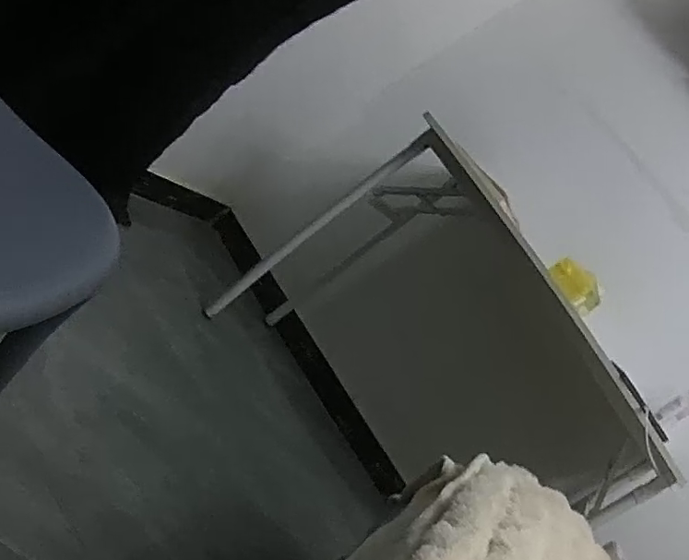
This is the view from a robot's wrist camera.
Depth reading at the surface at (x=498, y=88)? 1.98 meters
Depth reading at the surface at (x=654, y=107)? 1.82 meters
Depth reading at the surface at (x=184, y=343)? 1.56 meters
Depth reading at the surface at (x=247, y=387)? 1.66 meters
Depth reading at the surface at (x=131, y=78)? 1.35 meters
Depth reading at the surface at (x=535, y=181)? 1.90 meters
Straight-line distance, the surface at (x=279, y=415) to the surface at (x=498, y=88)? 1.13 meters
